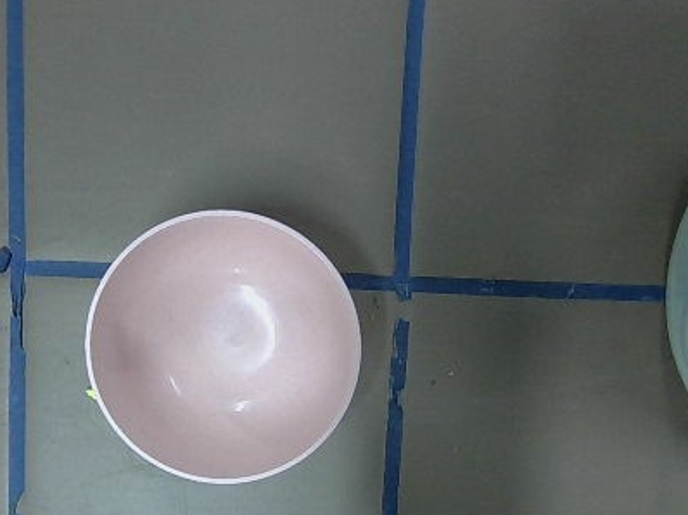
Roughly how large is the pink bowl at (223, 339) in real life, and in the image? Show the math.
Actual size ≈ 14.9 cm
Edge pixels: (126, 250), (320, 443)
Size in the image = sqrt((320 - 126)^2 + (443 - 250)^2) = 274 px
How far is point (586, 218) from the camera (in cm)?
49.0
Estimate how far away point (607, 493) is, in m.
0.513
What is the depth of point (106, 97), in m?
0.483
